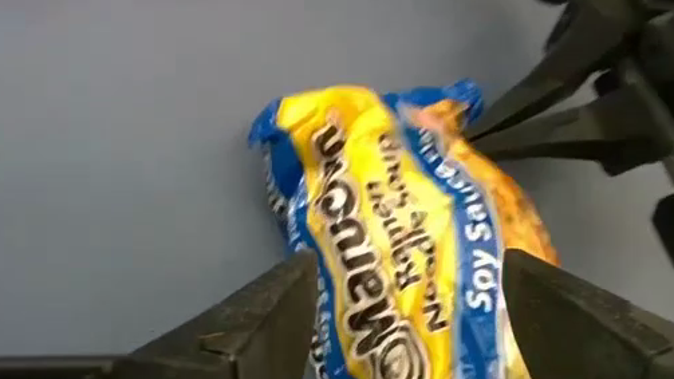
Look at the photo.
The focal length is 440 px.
Measured from the camera, the spot at pixel (241, 326) is 68 millimeters away.
Measured from the camera, the spot at pixel (267, 185) is 159 millimeters away.
Measured from the camera, the spot at pixel (284, 285) is 84 millimeters away.
Measured from the camera, the spot at pixel (315, 0) is 195 millimeters away.
Measured from the camera, the spot at pixel (52, 55) is 152 millimeters away.
Measured from the camera, the spot at pixel (378, 97) is 162 millimeters away.
